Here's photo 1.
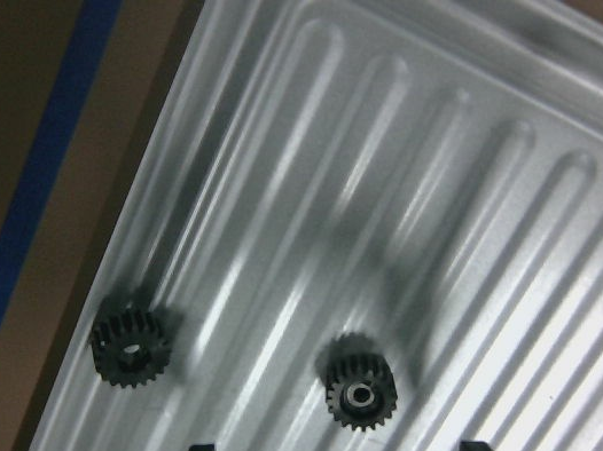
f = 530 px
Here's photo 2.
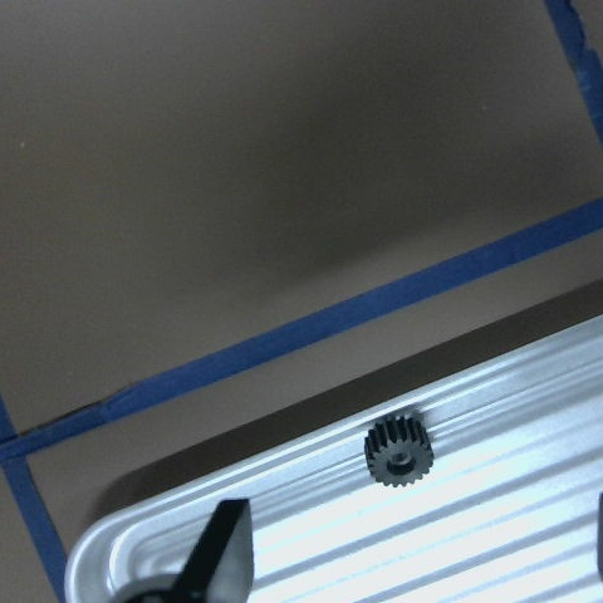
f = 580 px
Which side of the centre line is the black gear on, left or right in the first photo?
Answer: left
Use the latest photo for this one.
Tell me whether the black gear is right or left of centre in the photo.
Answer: right
